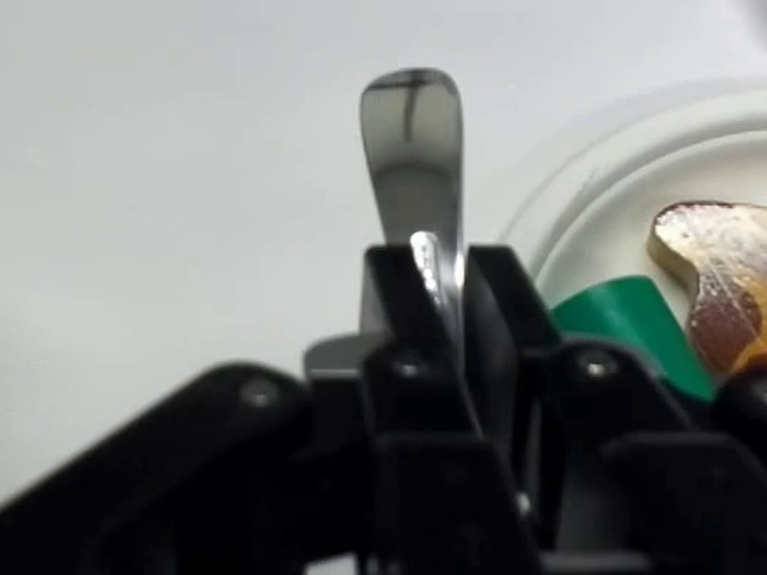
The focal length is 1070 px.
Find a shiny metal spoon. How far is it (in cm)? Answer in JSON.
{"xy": [406, 101], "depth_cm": 18.8}
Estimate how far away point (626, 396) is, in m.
0.12
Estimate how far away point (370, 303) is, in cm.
15.8
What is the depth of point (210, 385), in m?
0.12
